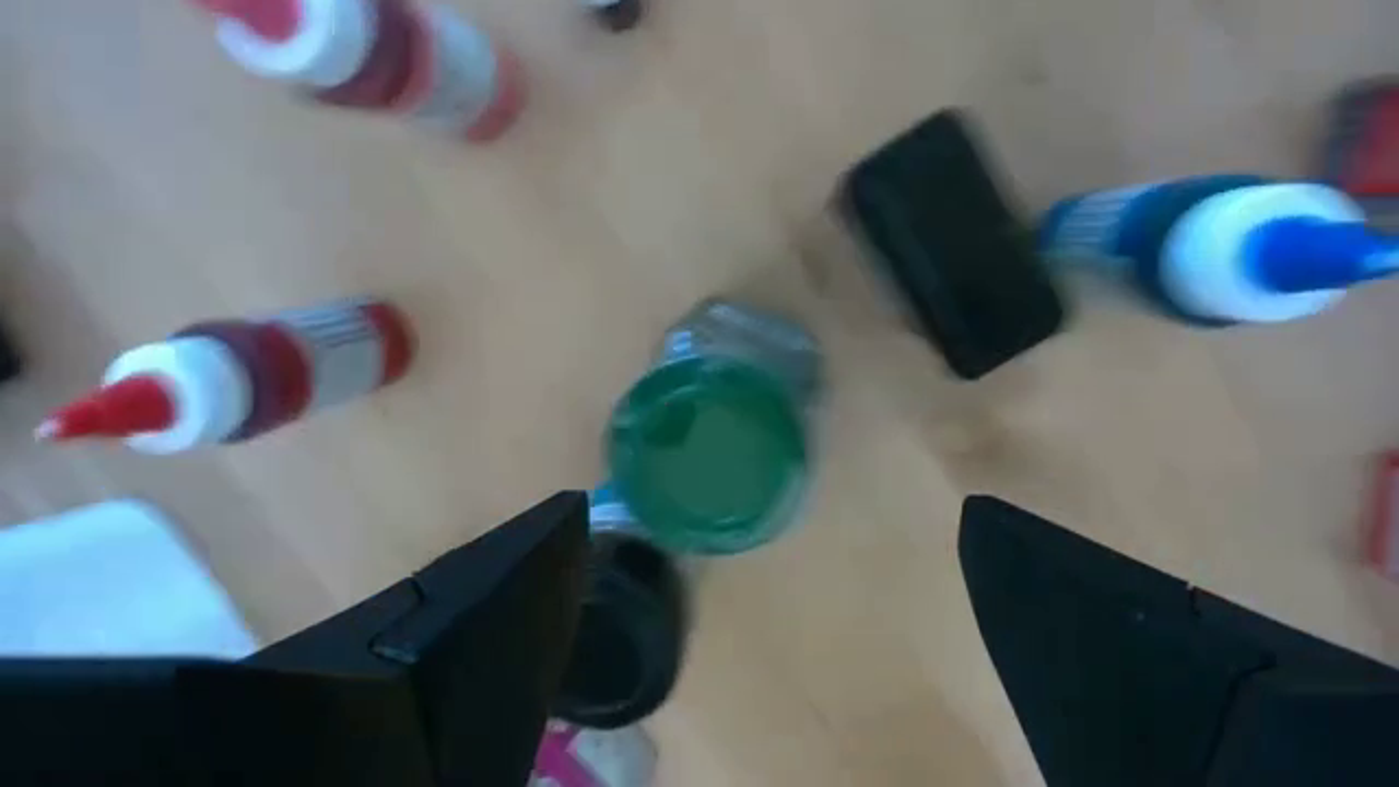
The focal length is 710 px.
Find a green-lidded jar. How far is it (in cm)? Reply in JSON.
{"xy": [711, 447], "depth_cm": 14.8}
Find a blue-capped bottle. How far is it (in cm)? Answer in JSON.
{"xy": [1225, 243], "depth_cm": 14.1}
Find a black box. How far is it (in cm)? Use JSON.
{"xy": [951, 243], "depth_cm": 15.8}
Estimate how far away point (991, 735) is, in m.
0.274
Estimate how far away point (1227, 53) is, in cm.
21.5
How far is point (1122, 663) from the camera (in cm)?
7.0
